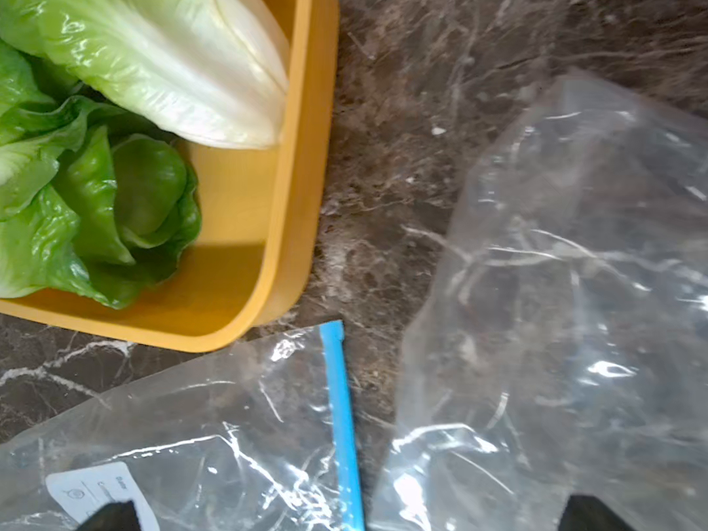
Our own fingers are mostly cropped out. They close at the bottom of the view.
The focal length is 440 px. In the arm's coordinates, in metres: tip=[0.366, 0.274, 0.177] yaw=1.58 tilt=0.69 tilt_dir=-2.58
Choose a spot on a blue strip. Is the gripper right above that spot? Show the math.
Blue strip: at (333, 330)
Where the gripper would land: (469, 400)
Error right in the image: about -0.082 m
Error up in the image: about 0.035 m
Image right, in the arm's axes = (cos(yaw), sin(yaw)) = (cos(1.58), sin(1.58)) = (-0.009, 1.000)
Image up, in the arm's axes = (-sin(yaw), cos(yaw)) = (-1.000, -0.009)
Move = error right * image right + error up * image up = -0.082 * (-0.009, 1.000) + 0.035 * (-1.000, -0.009) = (-0.034, -0.082) m
Goal = tip + move = (0.366, 0.274) + (-0.034, -0.082) = (0.332, 0.192) m
Distance to move = sqrt((-0.034)^2 + (-0.082)^2) = 0.089 m
Lined up (within 0.02 m)? 0.089 >= 0.02, so no
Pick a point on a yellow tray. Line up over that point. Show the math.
Yellow tray: at (236, 284)
Where the gripper would land: (469, 400)
Error right in the image: about -0.153 m
Error up in the image: about 0.064 m
Image right, in the arm's axes = (cos(yaw), sin(yaw)) = (cos(1.58), sin(1.58)) = (-0.009, 1.000)
Image up, in the arm's axes = (-sin(yaw), cos(yaw)) = (-1.000, -0.009)
Move = error right * image right + error up * image up = -0.153 * (-0.009, 1.000) + 0.064 * (-1.000, -0.009) = (-0.063, -0.154) m
Goal = tip + move = (0.366, 0.274) + (-0.063, -0.154) = (0.303, 0.120) m
Distance to move = sqrt((-0.063)^2 + (-0.154)^2) = 0.166 m
Lined up before moving (within 0.02 m)? 0.166 >= 0.02, so no
